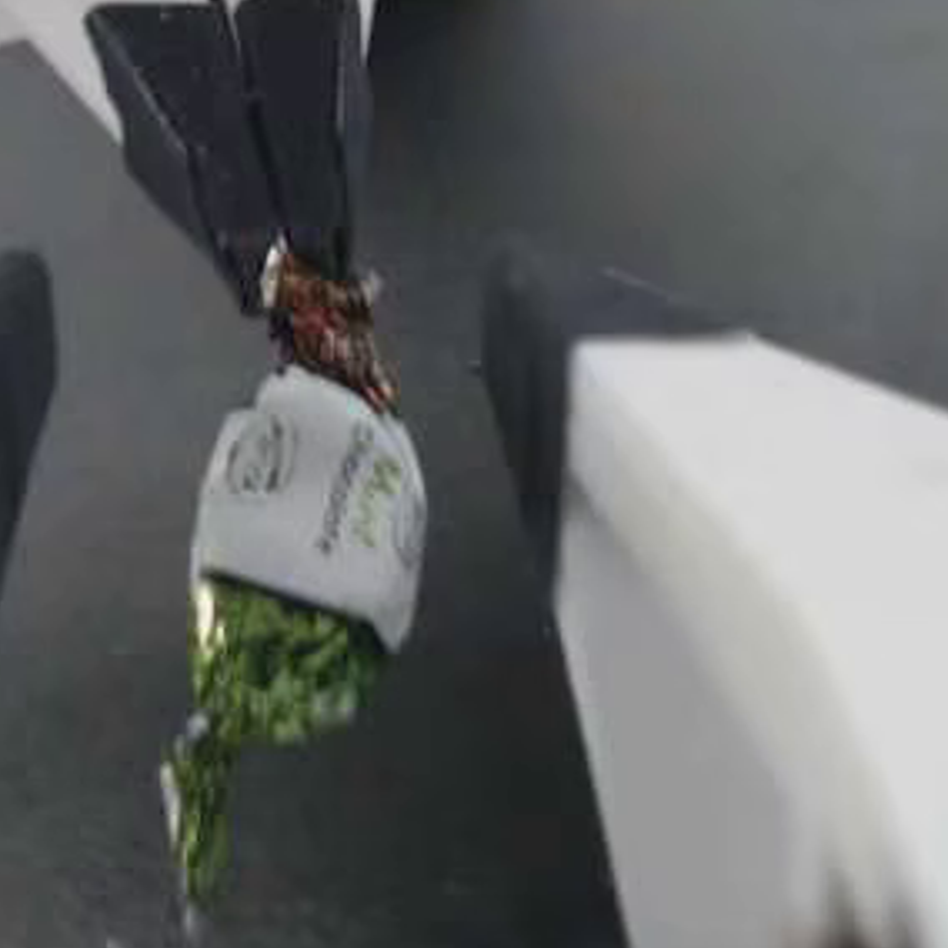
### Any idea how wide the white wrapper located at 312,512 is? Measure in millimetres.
19 millimetres.

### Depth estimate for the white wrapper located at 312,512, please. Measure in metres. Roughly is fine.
0.18 metres.

